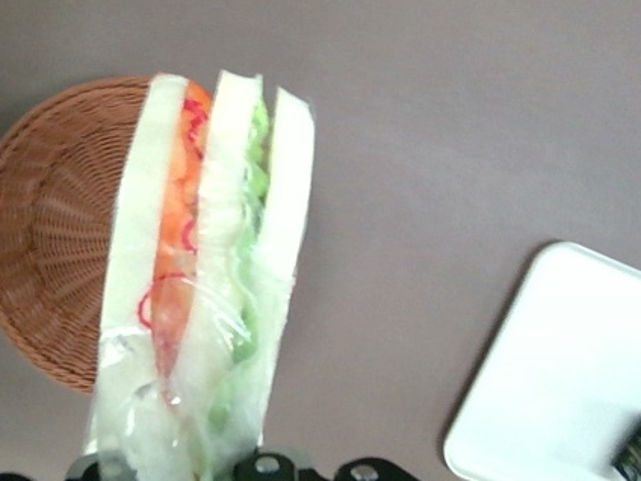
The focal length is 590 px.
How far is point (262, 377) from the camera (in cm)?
12.9
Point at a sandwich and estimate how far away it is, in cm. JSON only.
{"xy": [204, 292], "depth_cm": 12.8}
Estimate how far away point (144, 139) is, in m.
0.152
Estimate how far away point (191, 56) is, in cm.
55.3
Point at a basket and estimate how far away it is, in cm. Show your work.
Location: (46, 232)
Edges: (22, 351), (70, 88)
Apparent span = sqrt((70 - 22)**2 + (351 - 88)**2) = 267 px
Physical span ~ 24.4 cm
Depth = focal length * physical span / apparent span = 590 * 24.4 / 267 = 53.9 cm
